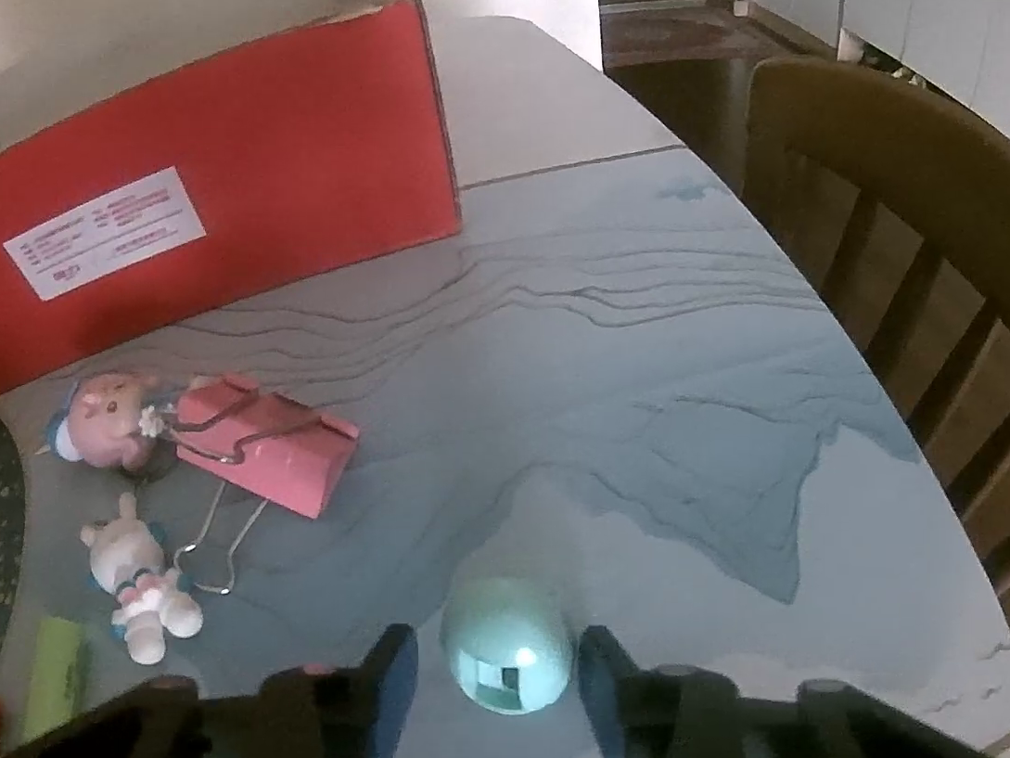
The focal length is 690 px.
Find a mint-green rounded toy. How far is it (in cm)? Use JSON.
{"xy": [506, 643], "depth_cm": 13.0}
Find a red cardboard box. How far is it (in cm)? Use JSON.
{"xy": [260, 136], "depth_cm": 21.8}
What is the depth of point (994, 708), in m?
0.144
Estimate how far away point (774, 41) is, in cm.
216.8
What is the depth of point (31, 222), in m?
0.210
